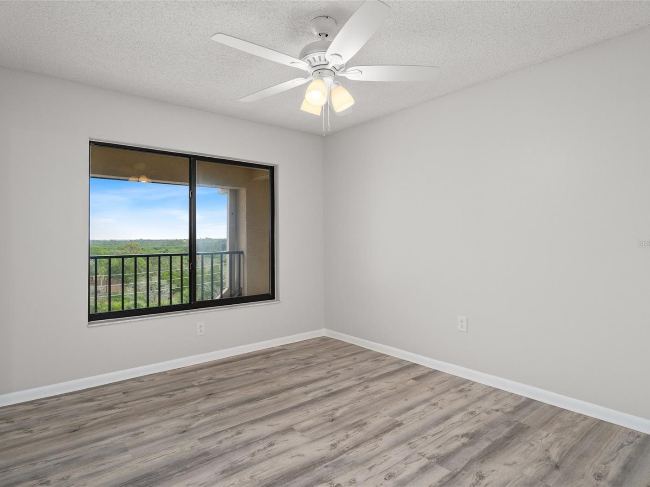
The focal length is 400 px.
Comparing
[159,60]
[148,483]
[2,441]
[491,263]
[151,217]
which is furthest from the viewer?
[151,217]

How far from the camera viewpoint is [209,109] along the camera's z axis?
379 cm

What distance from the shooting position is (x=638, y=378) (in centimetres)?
251

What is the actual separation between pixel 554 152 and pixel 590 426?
182 cm

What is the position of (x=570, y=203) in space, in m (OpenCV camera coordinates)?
(1.68, -0.27, 2.80)

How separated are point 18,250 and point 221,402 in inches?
73.3

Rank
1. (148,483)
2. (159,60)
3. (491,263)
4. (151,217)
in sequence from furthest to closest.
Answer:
(151,217) > (491,263) > (159,60) > (148,483)

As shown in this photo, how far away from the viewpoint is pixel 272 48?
263 cm

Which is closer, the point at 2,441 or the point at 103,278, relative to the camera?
the point at 2,441

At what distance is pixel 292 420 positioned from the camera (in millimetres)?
2604

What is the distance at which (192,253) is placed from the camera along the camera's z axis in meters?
3.87

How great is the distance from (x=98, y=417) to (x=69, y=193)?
1.70 m

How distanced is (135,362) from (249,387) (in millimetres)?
1065

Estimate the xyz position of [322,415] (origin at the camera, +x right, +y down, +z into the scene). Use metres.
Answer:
(-0.02, 1.16, 2.69)

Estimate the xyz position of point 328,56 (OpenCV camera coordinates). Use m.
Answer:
(0.02, -0.97, 2.07)

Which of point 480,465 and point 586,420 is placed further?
point 586,420

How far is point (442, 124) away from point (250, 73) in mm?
1719

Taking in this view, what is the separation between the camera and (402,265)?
13.0 ft

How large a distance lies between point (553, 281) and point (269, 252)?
2.79 m

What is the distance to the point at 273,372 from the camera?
351 centimetres

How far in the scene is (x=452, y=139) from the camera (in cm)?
350

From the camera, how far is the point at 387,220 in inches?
161
